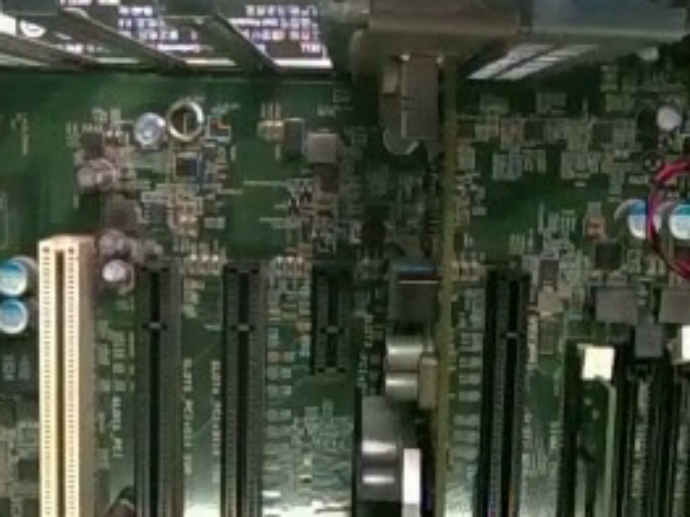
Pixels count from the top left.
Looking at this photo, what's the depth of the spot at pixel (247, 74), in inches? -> It's roughly 9.4 inches from the lens.
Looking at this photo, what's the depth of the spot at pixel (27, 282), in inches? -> It's roughly 9.4 inches from the lens.
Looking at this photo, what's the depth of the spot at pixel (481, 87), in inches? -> It's roughly 9.4 inches from the lens.
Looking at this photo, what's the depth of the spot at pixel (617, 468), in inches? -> It's roughly 9.7 inches from the lens.
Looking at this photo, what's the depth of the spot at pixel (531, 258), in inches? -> It's roughly 9.6 inches from the lens.
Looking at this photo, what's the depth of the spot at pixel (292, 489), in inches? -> It's roughly 9.8 inches from the lens.
